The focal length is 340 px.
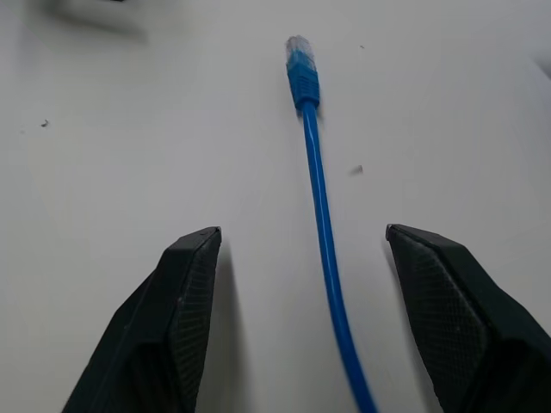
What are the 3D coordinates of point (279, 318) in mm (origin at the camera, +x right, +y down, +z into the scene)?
(2, 32, 97)

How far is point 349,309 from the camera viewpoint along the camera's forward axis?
0.099m

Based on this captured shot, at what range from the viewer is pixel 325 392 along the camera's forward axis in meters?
0.087

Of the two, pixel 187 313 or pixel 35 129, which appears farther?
pixel 35 129

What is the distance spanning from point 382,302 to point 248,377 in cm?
4.4

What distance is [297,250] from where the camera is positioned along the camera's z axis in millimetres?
108

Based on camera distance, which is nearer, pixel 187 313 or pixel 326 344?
pixel 187 313

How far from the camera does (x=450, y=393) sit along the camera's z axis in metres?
0.069

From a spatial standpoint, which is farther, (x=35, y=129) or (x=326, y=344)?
(x=35, y=129)

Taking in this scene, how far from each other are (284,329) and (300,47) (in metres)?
0.120

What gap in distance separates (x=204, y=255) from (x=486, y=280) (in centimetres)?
6.0

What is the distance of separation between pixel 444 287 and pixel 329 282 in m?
0.036

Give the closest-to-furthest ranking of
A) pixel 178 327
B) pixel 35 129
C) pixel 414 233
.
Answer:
pixel 178 327 < pixel 414 233 < pixel 35 129

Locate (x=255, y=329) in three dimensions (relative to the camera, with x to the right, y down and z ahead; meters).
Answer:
(-0.004, 0.035, 0.096)

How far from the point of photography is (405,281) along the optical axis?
3.49 inches

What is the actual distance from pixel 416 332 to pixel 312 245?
0.039 meters

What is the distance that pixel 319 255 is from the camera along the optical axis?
0.353ft

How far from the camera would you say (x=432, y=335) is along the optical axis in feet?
0.248

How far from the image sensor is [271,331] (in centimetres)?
9.6

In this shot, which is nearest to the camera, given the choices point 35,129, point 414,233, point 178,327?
point 178,327

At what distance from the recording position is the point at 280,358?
0.092m

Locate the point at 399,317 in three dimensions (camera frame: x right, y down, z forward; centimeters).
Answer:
(3.7, 3.2, 9.8)

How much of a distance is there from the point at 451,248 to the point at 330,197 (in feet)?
0.165
